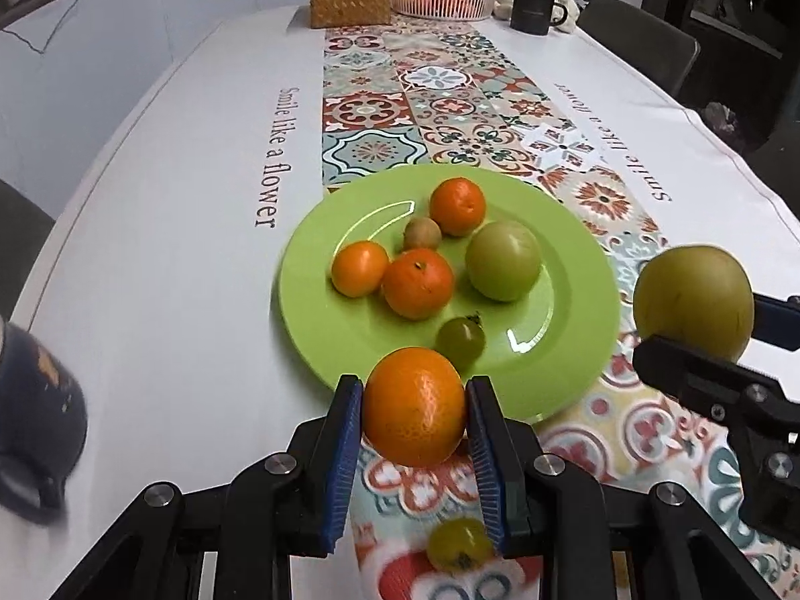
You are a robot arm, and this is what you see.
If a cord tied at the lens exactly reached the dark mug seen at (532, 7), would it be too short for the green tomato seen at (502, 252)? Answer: No.
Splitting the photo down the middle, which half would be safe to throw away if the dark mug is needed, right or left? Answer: Left.
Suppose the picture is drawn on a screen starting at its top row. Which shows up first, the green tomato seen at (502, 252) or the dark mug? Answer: The dark mug.
